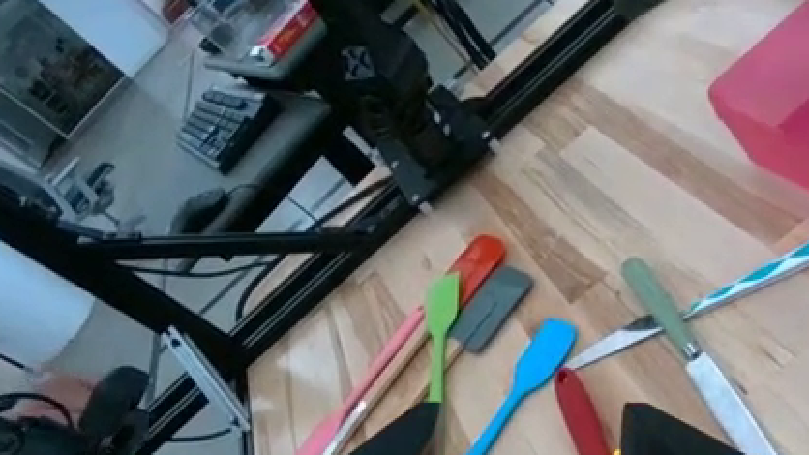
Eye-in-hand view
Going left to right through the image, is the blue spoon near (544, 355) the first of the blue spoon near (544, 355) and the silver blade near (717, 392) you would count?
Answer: yes
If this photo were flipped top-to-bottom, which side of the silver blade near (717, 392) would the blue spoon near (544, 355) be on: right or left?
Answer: left
